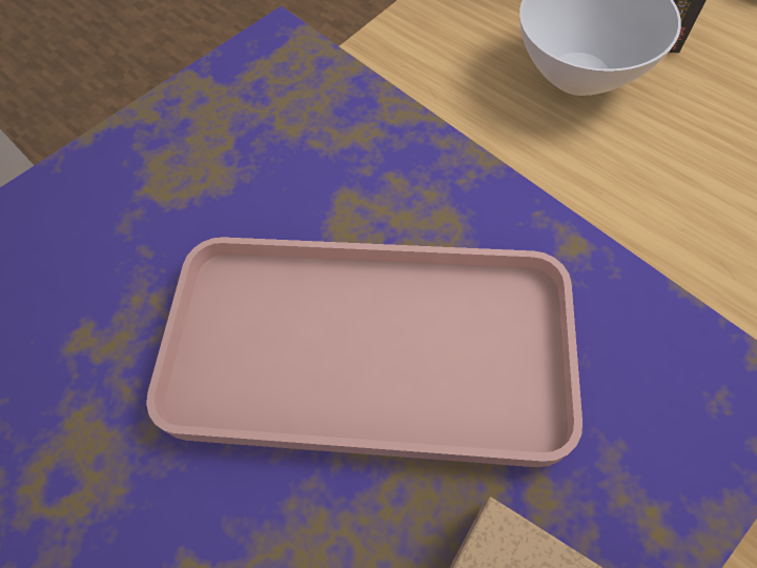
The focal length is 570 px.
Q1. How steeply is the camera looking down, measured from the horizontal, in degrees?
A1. Approximately 63°.

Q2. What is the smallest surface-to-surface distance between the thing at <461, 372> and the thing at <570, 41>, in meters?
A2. Approximately 0.110 meters.

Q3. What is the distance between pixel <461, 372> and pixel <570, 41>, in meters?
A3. Approximately 0.248 meters.

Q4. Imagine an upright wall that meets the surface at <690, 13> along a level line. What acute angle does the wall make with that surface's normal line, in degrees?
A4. Approximately 90°.

